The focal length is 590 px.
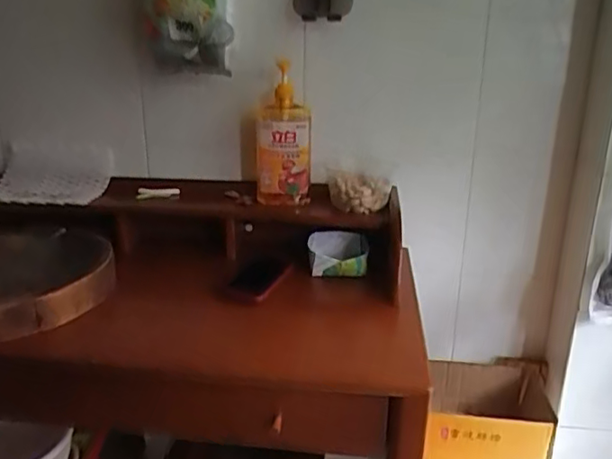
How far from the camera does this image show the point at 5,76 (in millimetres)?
1211

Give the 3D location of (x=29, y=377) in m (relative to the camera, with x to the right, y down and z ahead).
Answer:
(-0.402, 0.215, 0.836)

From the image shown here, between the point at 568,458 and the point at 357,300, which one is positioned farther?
the point at 568,458

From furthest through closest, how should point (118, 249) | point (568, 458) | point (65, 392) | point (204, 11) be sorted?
point (568, 458) > point (118, 249) > point (204, 11) > point (65, 392)

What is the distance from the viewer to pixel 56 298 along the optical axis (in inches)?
33.50

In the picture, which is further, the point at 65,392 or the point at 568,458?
the point at 568,458

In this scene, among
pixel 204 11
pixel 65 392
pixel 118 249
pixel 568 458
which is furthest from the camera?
pixel 568 458

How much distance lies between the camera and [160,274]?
107.2 centimetres

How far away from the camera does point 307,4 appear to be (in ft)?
3.521

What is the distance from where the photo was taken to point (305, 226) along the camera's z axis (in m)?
1.110

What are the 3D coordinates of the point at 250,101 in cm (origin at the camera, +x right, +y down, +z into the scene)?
(-10.7, -24.7, 112.9)

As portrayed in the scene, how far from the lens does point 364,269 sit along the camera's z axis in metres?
1.050

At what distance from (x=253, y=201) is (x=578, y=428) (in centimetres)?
79.5

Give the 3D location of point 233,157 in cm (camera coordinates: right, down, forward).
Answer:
(-14.4, -14.4, 116.1)

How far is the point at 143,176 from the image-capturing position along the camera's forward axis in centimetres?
120.6

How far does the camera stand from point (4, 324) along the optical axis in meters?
0.820

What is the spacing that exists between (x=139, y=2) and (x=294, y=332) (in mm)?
653

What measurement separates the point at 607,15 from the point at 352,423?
3.978 feet

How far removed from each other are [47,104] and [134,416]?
0.721 meters

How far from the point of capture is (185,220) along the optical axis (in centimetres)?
113.9

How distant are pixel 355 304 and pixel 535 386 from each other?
0.446 metres

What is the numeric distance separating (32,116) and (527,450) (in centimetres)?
118.6

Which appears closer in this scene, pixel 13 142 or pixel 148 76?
pixel 148 76
